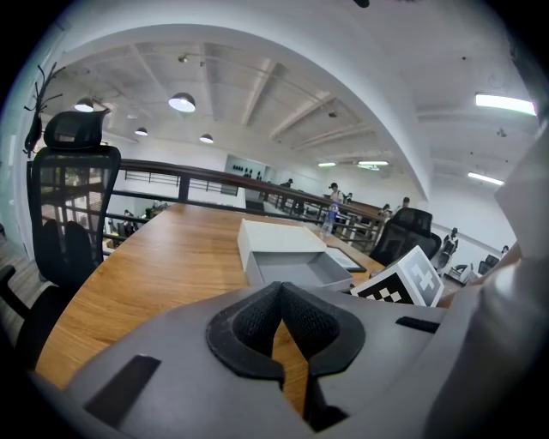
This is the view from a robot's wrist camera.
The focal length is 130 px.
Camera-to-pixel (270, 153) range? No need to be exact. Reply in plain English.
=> The range from the camera to pixel (270, 153) is 5.7 m.
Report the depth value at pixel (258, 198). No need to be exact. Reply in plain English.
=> From the lens, pixel (258, 198) is about 6.0 m away.
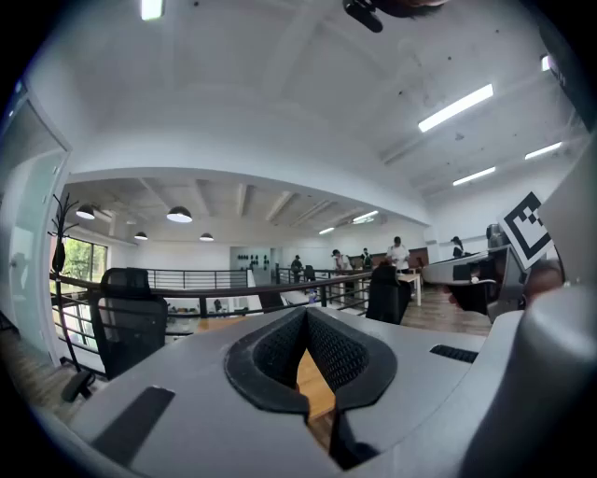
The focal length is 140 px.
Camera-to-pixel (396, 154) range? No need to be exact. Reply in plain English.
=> The range from the camera to pixel (396, 154) is 2.5 m.
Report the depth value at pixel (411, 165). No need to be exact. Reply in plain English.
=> From the lens, pixel (411, 165) is about 2.8 m away.
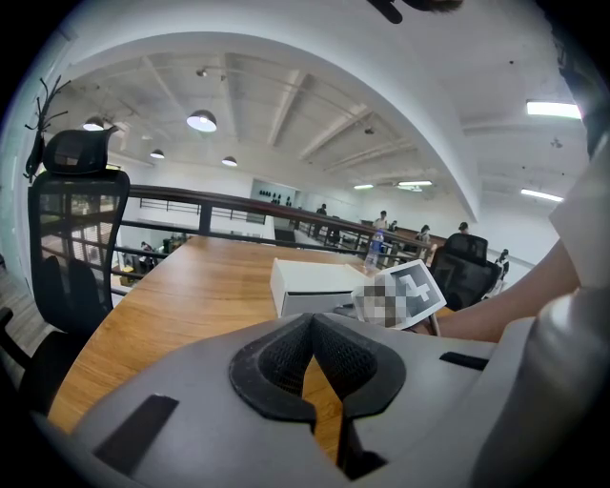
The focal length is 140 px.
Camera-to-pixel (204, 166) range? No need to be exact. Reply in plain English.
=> The range from the camera to pixel (204, 166) is 4.4 m.
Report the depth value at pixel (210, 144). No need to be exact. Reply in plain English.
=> From the lens, pixel (210, 144) is about 4.1 m away.
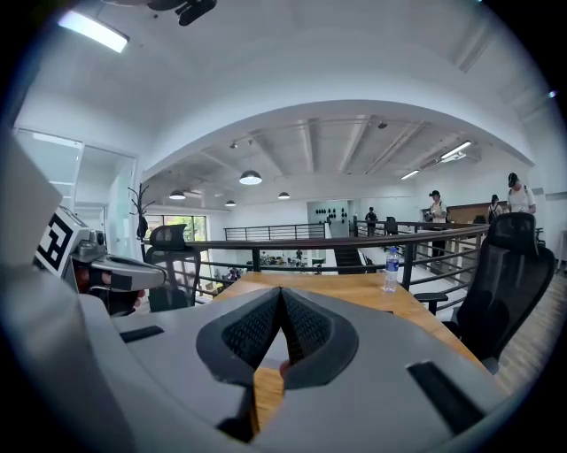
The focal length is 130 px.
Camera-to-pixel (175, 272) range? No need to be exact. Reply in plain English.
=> The range from the camera to pixel (175, 272) is 0.7 m.
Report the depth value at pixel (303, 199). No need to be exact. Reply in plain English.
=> From the lens, pixel (303, 199) is about 6.0 m away.
